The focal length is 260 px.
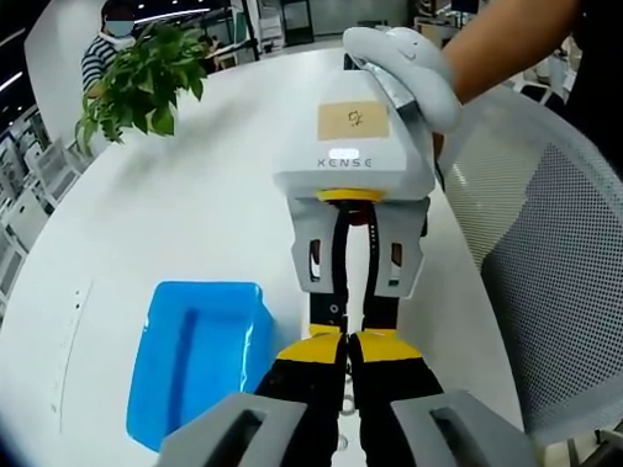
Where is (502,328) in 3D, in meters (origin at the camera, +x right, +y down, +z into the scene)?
(0.200, 0.108, 0.212)

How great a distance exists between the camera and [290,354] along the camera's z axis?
0.090 m

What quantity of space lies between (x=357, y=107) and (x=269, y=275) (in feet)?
0.759

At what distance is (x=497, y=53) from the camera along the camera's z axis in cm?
13.4

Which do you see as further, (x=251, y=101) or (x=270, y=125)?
(x=251, y=101)

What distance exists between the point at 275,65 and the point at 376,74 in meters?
1.386

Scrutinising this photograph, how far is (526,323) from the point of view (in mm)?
183

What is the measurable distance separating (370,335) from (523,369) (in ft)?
0.666

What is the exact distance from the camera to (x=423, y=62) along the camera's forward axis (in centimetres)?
7.3

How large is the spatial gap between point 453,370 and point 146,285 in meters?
0.377

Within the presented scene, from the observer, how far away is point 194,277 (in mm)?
304

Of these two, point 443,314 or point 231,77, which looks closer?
point 443,314

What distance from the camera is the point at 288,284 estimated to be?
10.87 inches

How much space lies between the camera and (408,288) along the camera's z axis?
148 millimetres

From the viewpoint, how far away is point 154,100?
17.56 inches

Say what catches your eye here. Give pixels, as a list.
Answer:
- mesh chair (589,287)

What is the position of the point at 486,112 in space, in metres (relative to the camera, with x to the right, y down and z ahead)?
(0.239, -0.167, 0.272)

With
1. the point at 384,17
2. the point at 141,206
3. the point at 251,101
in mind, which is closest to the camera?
the point at 141,206
